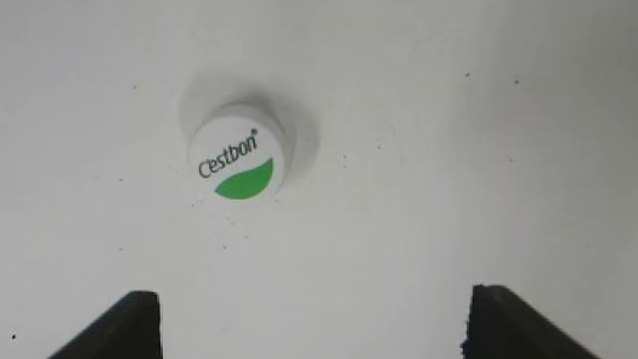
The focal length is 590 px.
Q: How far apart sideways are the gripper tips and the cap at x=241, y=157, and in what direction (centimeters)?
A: left: 2.0 cm
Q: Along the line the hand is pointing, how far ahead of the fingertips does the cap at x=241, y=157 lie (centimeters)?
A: 6.6 cm
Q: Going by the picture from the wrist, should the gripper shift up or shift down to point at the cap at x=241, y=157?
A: up
